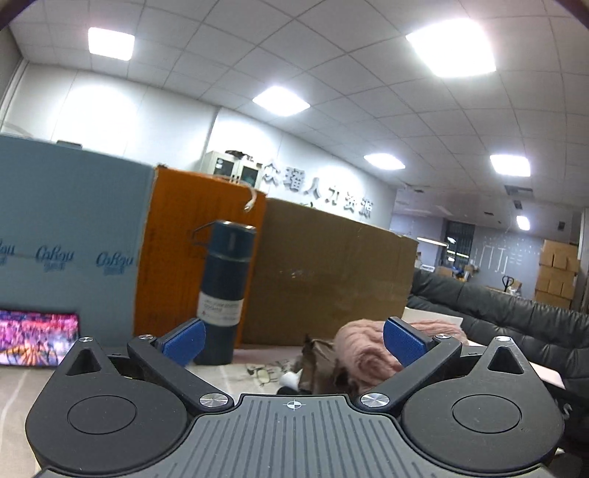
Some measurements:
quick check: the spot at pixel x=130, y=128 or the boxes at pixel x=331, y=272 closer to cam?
The boxes at pixel x=331, y=272.
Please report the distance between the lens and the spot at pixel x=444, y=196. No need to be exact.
5.5 m.
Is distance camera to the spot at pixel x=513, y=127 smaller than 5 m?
Yes.
